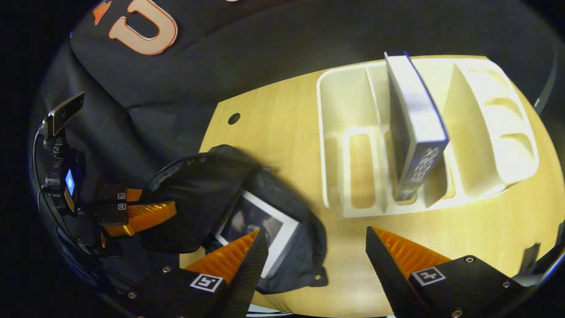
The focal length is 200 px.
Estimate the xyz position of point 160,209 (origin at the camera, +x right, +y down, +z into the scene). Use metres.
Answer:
(-0.174, 0.079, 0.220)

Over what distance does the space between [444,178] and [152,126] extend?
104.7 centimetres

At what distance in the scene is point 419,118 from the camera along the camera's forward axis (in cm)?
12.6

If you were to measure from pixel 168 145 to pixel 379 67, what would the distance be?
0.977 metres

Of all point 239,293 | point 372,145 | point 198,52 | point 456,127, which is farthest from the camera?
point 198,52

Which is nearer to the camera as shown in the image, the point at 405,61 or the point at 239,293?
the point at 239,293

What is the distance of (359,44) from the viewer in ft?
1.370

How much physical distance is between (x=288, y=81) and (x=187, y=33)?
1.323 ft

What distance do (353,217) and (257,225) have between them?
0.190 metres

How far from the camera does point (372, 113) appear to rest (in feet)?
1.115

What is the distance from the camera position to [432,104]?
12.4 cm

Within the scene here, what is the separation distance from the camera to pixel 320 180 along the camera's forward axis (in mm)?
389

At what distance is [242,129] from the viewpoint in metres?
0.599

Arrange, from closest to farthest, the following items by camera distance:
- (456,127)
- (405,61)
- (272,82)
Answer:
(405,61) → (456,127) → (272,82)

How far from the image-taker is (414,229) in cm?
25.0

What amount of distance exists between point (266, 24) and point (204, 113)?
566mm

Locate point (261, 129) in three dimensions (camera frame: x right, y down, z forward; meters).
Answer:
(-0.064, -0.099, 0.558)

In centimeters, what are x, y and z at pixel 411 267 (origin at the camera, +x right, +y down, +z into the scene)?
(6.5, 6.6, 6.7)

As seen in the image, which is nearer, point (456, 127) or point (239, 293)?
point (239, 293)

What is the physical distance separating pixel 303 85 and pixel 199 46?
1.225 feet

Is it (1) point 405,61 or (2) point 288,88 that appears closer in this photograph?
(1) point 405,61

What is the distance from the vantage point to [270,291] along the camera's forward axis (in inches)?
11.73

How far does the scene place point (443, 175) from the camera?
0.180 metres
